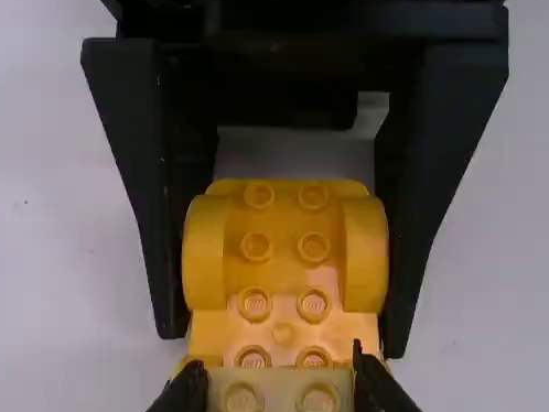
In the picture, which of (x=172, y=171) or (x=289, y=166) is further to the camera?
(x=289, y=166)

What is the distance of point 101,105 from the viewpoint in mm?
107

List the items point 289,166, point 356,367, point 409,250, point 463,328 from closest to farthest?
point 356,367
point 409,250
point 463,328
point 289,166

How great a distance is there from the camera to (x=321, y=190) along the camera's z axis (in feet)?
0.41

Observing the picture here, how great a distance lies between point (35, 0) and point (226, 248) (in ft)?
0.56

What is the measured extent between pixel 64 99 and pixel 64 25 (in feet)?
0.14

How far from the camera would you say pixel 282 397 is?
3.59 inches

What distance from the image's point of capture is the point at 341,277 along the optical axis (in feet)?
0.38

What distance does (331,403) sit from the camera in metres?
0.09

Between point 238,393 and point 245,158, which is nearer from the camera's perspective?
point 238,393

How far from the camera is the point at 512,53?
183mm

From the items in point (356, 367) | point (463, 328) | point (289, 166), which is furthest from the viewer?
point (289, 166)

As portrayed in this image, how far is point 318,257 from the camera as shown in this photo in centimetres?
11.8

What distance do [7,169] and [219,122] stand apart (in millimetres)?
83

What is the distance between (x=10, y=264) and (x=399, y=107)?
5.43 inches

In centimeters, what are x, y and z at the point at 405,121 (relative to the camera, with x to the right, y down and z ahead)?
(3.4, -2.2, 11.3)

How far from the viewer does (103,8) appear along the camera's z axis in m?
0.20

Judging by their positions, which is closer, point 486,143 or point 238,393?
point 238,393

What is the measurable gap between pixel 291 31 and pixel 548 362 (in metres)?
0.12

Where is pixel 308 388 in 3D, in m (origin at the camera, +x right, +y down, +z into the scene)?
(0.007, 0.040, 0.092)

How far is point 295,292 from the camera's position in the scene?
11.8 cm

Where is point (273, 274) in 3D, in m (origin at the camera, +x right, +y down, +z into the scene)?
(0.000, 0.019, 0.119)

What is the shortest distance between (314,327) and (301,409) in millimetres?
27
